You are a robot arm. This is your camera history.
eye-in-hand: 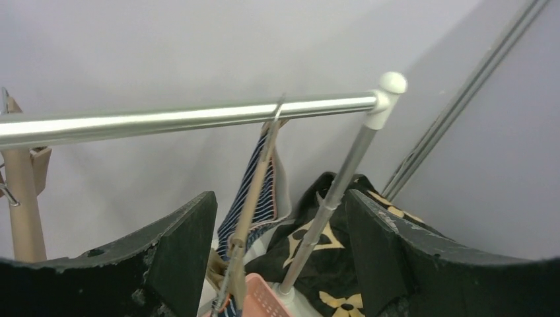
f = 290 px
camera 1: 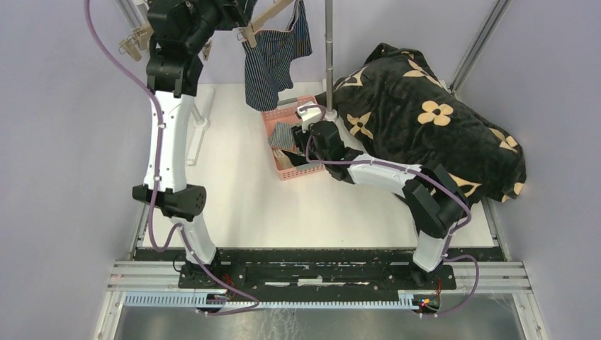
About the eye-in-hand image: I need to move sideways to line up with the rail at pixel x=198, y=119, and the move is 60 millimeters left.
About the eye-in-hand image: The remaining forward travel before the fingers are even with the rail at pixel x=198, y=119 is 74 millimeters.
